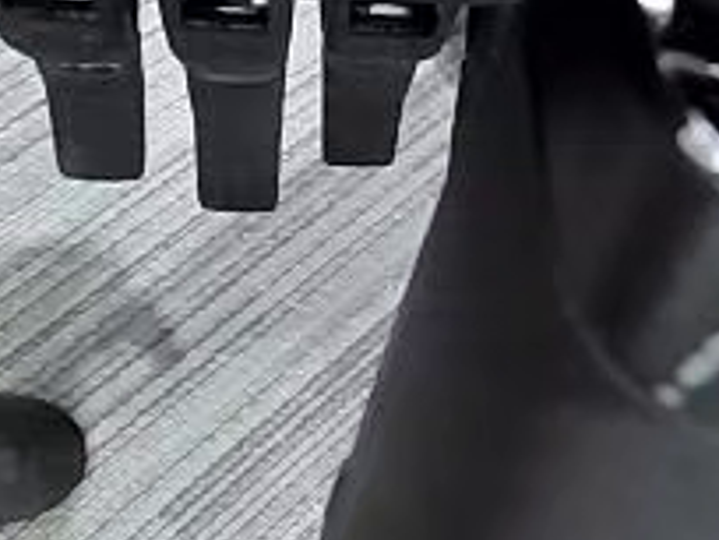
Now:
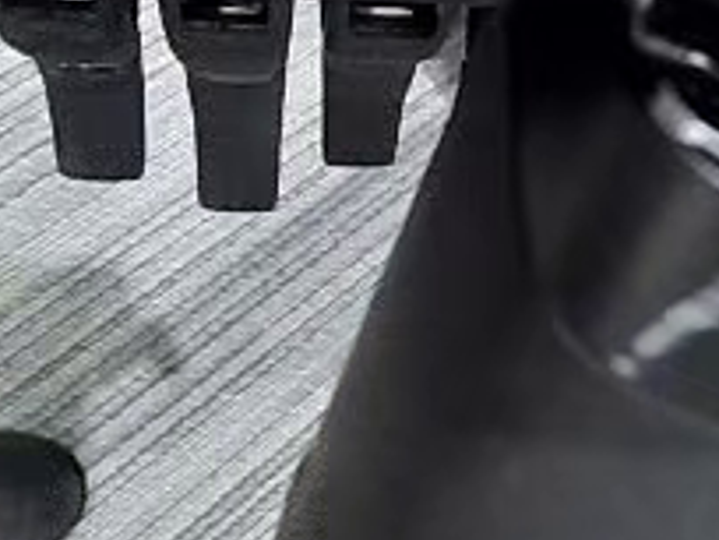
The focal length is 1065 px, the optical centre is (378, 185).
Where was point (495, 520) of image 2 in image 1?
moved
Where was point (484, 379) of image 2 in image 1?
on the gripper
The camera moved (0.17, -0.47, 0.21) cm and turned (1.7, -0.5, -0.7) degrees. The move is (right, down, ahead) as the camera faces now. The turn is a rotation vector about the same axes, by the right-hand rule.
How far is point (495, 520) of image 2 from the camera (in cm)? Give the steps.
Match in image 1: it moved, so can't triangulate
Depth ≈ 7.1 cm
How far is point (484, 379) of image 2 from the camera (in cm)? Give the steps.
Match in image 1: it moves with the camera, so can't triangulate
Depth ≈ 7.0 cm
